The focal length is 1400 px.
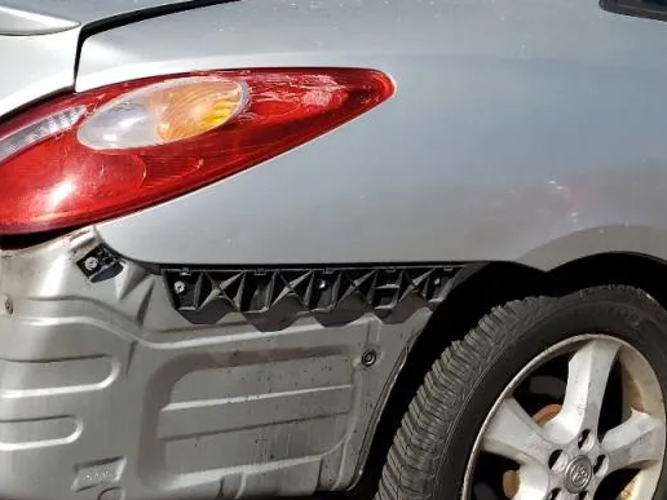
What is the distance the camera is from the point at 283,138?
2.23m

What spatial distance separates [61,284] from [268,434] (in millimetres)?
433

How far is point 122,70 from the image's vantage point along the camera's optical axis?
7.21 feet

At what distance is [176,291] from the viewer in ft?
7.16

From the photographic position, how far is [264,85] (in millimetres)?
2241

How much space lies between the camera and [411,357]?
2464 mm

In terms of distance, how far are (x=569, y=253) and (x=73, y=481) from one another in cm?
93

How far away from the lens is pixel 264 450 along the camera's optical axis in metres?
2.34

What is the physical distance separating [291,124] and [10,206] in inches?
17.4

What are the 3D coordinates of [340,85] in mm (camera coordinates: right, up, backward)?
(12, 268, -2291)

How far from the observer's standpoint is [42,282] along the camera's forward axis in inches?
84.3

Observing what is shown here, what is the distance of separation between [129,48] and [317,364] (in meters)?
0.59

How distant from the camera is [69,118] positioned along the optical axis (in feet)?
7.19

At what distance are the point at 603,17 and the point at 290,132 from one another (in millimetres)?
755

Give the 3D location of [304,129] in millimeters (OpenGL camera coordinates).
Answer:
(-45, 192, -2245)

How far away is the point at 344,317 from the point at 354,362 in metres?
0.09

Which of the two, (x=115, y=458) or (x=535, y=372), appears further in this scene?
(x=535, y=372)

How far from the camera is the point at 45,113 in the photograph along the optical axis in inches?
86.7

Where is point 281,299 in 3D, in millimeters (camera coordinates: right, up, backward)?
(-81, -77, -2253)
